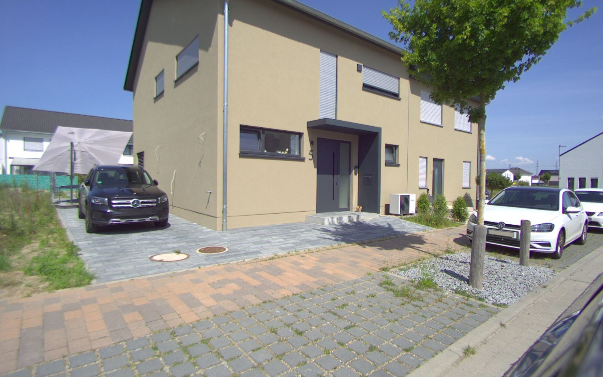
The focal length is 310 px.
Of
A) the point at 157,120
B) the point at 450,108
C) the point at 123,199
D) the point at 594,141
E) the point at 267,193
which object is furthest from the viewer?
the point at 594,141

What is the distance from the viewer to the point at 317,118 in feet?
31.2

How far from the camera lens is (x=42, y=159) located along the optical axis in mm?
12890

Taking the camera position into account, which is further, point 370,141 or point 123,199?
point 370,141

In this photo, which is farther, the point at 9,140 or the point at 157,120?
the point at 9,140

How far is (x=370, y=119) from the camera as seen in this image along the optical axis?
11.6m

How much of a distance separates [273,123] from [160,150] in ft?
19.3

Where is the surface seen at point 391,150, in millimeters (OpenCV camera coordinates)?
(3928, -1369, 13035)

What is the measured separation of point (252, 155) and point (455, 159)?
1160 cm

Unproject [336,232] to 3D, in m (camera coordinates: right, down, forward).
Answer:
(1.02, 1.19, 8.19)

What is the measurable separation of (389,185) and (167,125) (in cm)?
887

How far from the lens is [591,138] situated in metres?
46.8

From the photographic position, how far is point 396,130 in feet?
41.4

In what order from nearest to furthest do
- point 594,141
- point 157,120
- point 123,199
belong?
point 123,199 → point 157,120 → point 594,141

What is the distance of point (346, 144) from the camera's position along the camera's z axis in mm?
11439

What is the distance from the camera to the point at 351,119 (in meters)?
11.0

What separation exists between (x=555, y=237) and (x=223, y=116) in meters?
7.82

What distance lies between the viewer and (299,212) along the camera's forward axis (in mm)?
9684

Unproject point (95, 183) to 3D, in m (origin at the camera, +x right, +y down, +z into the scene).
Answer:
(-5.26, -0.04, 8.14)

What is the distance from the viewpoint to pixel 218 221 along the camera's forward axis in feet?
26.5

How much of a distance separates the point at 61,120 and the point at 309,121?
40.1m

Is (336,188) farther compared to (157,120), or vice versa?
(157,120)

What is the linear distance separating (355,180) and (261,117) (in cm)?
433
